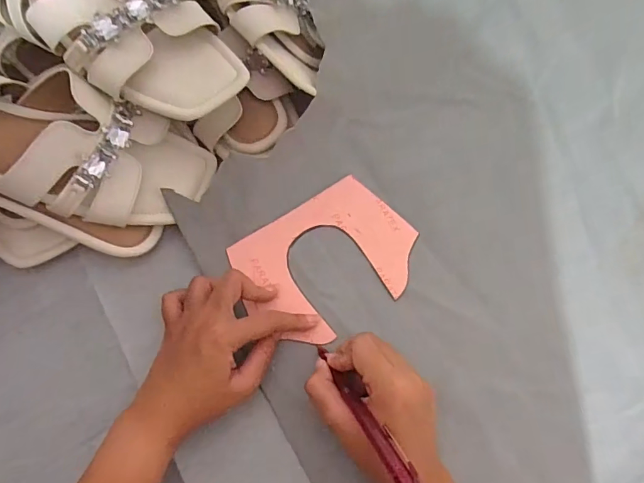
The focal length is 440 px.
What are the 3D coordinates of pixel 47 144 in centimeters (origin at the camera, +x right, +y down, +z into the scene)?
(-18.6, -6.5, 30.1)

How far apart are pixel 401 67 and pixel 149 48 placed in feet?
0.703

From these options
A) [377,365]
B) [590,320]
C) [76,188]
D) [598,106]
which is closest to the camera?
[377,365]

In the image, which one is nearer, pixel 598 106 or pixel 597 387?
pixel 597 387

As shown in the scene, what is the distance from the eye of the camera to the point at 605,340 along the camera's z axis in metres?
0.351

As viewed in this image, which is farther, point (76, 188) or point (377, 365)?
point (76, 188)

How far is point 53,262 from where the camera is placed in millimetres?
364

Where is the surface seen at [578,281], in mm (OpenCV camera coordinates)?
(214, 33, 362)

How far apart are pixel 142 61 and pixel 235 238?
14.7 centimetres

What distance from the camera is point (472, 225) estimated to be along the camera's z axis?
0.371 metres

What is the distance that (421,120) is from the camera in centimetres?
39.3

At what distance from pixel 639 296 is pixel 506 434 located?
0.160 meters

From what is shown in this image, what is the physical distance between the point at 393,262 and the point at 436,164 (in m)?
0.097

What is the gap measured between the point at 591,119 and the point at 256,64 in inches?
11.71

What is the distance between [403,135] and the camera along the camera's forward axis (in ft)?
1.277

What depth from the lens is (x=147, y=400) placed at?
301mm

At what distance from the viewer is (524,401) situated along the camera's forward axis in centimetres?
34.0

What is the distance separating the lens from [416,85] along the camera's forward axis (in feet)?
1.315

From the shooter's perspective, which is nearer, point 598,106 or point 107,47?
point 107,47

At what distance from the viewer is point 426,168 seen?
1.261ft

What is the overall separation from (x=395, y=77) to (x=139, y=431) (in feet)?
1.140

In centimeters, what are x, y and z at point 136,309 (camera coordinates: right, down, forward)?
(-15.0, 5.5, 35.9)

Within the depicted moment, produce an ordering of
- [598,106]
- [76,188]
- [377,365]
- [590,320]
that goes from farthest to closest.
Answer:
[598,106], [590,320], [76,188], [377,365]
